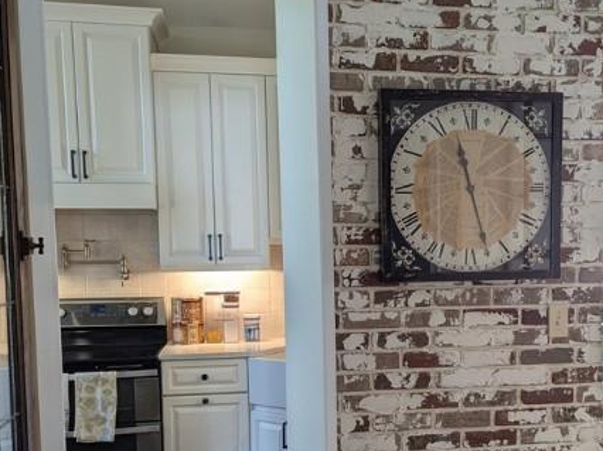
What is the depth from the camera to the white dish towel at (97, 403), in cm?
384.6
